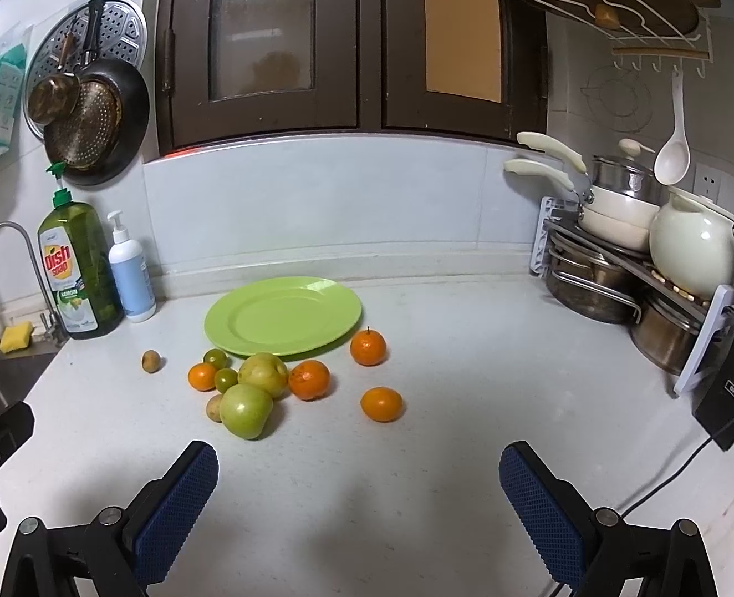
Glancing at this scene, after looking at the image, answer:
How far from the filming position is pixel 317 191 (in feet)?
1.776

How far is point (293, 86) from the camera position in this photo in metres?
0.522

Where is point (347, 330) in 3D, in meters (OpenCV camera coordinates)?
(-0.024, 0.040, 0.420)

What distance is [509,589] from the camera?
0.156 metres

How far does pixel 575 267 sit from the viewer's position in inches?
19.39

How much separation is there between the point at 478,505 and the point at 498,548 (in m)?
0.042

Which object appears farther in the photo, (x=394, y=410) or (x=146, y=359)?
(x=146, y=359)

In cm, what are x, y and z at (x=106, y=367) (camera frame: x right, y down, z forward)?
(-36.6, 8.4, 37.0)

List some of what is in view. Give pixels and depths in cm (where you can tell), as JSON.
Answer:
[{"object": "empty lime-green plate", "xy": [284, 315], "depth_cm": 48.5}, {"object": "pot rack", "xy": [626, 271], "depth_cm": 44.0}, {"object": "cream kettle", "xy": [693, 248]}]

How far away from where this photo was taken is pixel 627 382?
0.355 meters

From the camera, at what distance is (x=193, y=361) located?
392mm

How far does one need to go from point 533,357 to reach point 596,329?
7.14 inches

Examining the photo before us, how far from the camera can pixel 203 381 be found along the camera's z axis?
1.087 feet

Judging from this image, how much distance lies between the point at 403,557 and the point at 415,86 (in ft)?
2.222

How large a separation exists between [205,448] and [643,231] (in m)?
0.615

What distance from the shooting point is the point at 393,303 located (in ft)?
1.740

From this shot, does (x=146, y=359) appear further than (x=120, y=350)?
No

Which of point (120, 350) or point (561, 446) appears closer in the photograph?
point (561, 446)
